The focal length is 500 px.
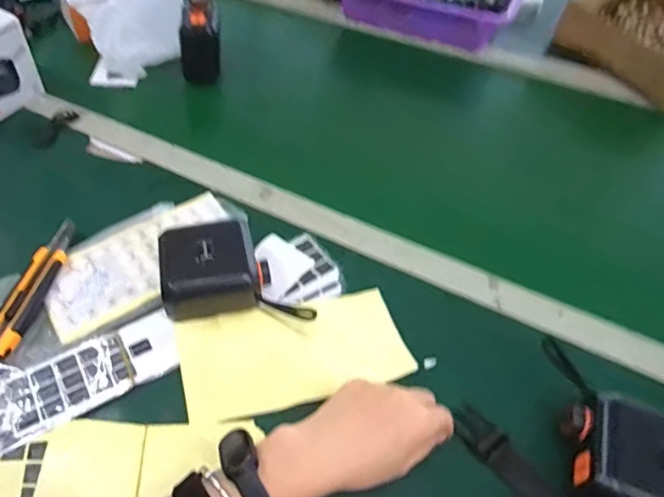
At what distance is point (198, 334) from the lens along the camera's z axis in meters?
0.451

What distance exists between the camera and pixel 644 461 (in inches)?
15.91

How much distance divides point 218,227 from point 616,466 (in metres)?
0.362

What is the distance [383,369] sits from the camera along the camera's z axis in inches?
18.14

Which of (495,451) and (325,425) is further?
(495,451)

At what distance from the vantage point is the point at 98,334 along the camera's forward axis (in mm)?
442

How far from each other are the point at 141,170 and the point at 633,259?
35.56 inches

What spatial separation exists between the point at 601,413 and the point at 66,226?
0.522 m

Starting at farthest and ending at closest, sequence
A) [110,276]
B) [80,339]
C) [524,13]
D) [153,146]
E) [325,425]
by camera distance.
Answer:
[524,13], [153,146], [110,276], [80,339], [325,425]

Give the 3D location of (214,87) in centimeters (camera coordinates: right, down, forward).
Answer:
(-19.2, -25.6, 77.4)

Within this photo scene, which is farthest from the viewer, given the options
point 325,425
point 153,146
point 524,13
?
point 524,13

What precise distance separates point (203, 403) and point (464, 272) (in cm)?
30.8

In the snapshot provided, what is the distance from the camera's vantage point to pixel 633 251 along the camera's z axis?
3.422 ft

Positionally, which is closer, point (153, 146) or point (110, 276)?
point (110, 276)

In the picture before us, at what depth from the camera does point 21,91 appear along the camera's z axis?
0.638m

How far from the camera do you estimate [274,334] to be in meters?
0.468

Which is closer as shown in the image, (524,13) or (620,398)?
(620,398)

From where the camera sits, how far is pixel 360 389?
15.31 inches

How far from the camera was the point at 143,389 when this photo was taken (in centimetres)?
42.1

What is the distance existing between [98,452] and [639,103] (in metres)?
0.829

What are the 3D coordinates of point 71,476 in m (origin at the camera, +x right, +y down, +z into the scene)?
(-0.208, 0.183, 0.364)

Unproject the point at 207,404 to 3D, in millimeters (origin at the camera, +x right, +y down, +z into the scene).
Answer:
(-111, 137, 424)

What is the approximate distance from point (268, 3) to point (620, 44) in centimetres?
55.1
